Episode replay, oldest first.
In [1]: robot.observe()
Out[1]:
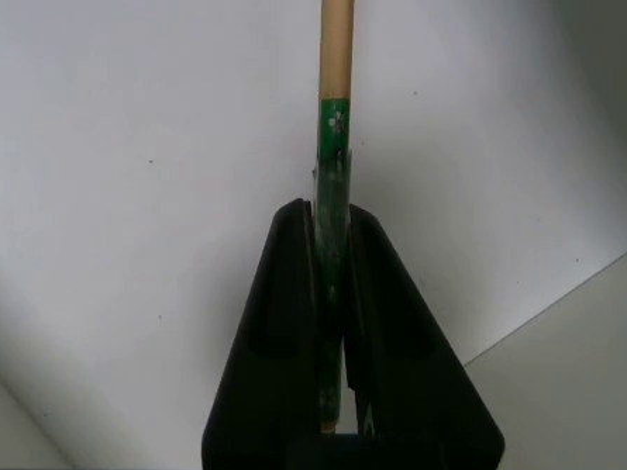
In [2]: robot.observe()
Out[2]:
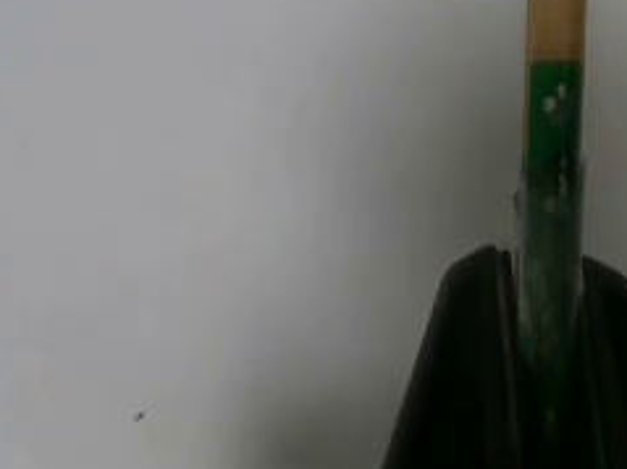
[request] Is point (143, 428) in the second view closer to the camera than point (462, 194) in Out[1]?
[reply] Yes
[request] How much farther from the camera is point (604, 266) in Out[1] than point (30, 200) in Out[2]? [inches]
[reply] 3.0 inches
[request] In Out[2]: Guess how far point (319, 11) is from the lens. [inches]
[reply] 5.3 inches
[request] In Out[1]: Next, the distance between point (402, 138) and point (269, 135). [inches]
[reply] 2.2 inches
